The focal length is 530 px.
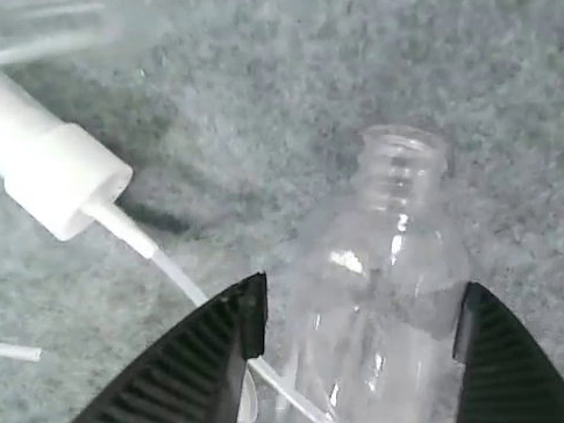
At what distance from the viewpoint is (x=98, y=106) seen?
135 mm

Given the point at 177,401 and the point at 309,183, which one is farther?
the point at 309,183

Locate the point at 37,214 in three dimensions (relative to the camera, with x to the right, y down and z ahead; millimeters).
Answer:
(-59, 1, 132)

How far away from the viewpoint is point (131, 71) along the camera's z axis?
0.130m

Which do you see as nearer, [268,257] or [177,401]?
[177,401]

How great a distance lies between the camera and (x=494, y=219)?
0.461 ft

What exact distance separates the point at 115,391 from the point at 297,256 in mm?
69

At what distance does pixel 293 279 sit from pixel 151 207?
1.79 inches

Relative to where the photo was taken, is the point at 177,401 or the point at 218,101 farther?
the point at 218,101

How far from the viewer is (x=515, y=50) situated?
11.7 cm

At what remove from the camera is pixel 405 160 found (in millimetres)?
133

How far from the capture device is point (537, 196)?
136 mm

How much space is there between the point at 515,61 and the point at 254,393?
13.0 cm

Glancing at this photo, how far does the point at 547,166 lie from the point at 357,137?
0.049 metres

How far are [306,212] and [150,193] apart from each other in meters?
0.043

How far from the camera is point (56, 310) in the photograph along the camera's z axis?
0.564 feet

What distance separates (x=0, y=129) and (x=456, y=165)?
0.109m

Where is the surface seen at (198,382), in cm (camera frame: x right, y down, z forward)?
(-1.5, 3.2, 9.8)

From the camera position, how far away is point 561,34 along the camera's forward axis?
0.115m

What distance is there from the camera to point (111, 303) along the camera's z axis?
168 millimetres

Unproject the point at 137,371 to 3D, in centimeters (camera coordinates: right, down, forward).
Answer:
(-2.7, 3.0, 9.9)
